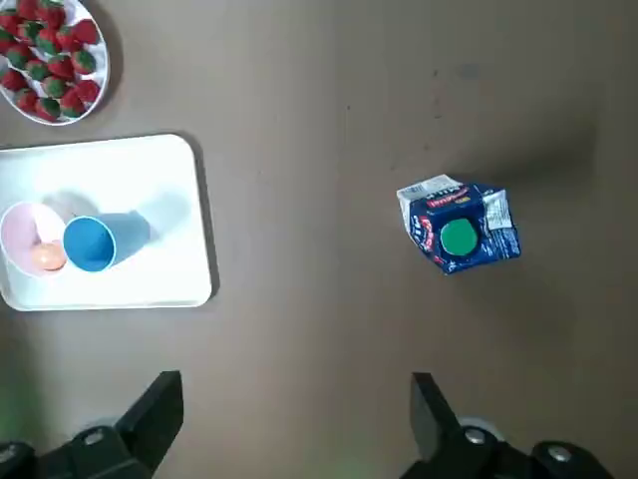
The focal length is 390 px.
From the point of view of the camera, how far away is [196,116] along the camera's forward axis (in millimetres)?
558

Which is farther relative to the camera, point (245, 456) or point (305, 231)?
point (245, 456)

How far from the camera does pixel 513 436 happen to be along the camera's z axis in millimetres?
600

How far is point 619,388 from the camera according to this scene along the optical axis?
562mm

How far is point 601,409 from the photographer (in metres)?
0.572

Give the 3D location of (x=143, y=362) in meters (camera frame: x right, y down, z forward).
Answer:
(-0.303, 0.208, 0.656)

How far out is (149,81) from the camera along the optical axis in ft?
1.824

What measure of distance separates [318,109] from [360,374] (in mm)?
408

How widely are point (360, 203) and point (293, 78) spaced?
0.196 m

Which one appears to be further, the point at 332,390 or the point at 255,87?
the point at 332,390

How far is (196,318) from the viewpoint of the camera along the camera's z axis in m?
0.626

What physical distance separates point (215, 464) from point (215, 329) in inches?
10.24

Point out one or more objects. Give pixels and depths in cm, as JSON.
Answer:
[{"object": "milk carton", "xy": [461, 237], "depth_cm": 36.4}]

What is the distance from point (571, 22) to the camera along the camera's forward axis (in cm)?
47.6

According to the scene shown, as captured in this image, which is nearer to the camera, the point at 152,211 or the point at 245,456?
the point at 152,211

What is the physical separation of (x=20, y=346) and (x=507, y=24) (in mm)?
918

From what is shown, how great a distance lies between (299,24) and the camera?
0.516 metres

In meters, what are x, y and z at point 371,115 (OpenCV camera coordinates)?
(0.070, -0.173, 0.530)
